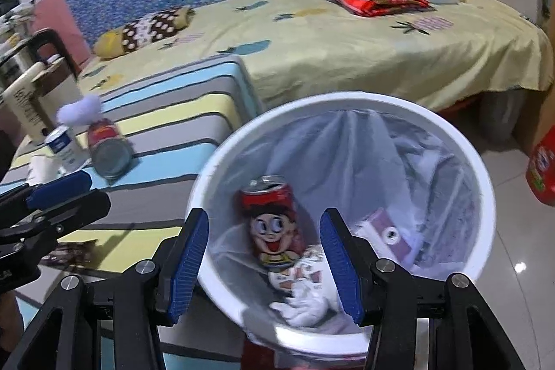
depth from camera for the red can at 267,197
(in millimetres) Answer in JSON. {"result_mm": 248}
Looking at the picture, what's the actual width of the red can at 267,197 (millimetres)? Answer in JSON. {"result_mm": 48}
